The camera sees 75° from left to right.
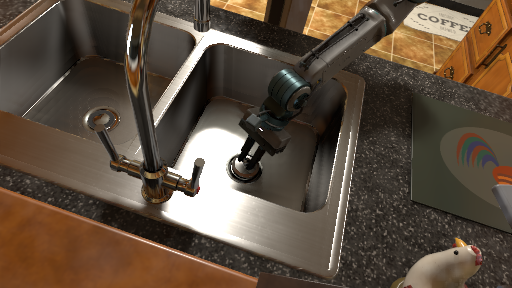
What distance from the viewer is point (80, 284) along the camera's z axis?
11.01 inches

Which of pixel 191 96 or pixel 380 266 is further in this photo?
pixel 191 96

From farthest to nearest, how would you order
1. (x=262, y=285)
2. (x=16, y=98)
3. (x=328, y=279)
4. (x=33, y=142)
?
1. (x=16, y=98)
2. (x=33, y=142)
3. (x=328, y=279)
4. (x=262, y=285)

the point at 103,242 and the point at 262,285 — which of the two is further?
the point at 103,242

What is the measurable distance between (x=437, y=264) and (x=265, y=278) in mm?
334

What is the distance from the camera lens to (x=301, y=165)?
2.814 ft

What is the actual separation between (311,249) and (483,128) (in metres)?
0.536

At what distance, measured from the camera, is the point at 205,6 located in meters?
0.483

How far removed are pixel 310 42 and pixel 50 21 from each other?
0.650 meters

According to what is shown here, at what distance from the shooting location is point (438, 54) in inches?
99.50

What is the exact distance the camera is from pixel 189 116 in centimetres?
83.0

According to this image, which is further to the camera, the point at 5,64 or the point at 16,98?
the point at 16,98

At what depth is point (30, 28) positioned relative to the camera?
0.771 m

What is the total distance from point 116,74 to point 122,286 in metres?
0.786

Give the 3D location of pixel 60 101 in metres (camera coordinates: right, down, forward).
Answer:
(-0.503, -0.109, 0.864)

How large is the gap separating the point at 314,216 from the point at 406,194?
0.652ft

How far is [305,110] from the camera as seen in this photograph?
90.8 centimetres

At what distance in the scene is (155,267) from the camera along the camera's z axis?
0.971 feet

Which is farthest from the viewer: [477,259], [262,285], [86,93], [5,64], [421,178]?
[86,93]

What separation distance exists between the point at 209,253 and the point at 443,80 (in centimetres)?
73.8

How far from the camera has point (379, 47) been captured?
8.100 feet

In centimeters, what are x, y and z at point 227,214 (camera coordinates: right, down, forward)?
(-4.8, 11.9, 56.7)

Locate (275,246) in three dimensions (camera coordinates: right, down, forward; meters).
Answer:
(0.032, 0.167, 0.548)
